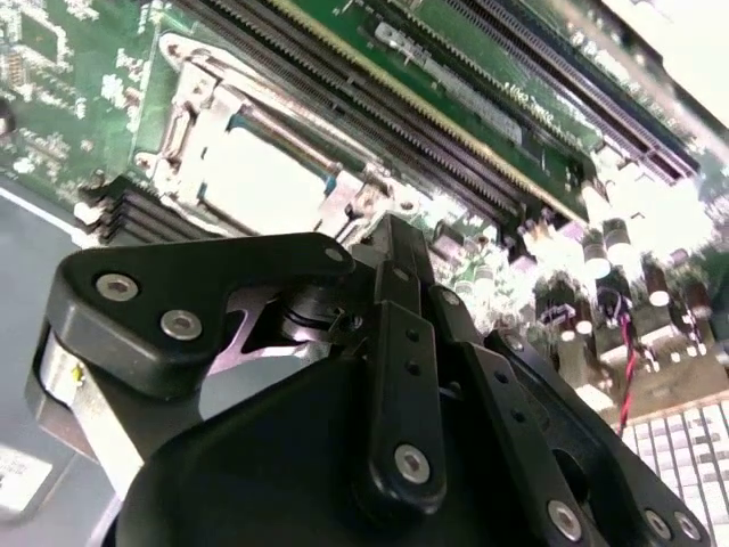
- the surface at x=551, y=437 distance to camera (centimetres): 10.4
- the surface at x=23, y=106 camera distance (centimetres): 18.4
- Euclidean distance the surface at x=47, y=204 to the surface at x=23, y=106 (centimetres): 5.6
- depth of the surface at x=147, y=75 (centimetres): 15.9
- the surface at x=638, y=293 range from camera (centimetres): 17.4
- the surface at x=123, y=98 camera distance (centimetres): 16.9
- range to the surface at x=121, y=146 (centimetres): 18.6
